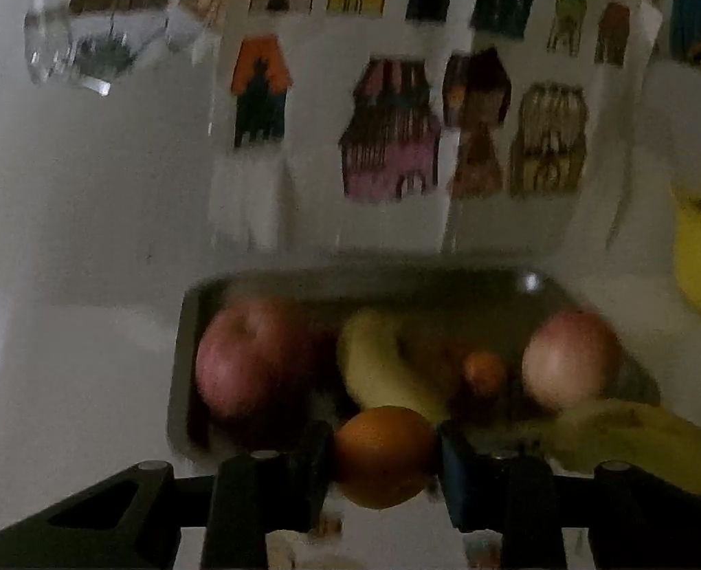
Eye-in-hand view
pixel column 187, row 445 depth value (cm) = 24.2
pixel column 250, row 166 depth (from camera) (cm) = 36.9
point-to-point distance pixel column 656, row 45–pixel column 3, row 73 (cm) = 55.8
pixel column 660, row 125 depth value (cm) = 43.3
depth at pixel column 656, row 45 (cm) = 39.1
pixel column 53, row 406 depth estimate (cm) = 27.6
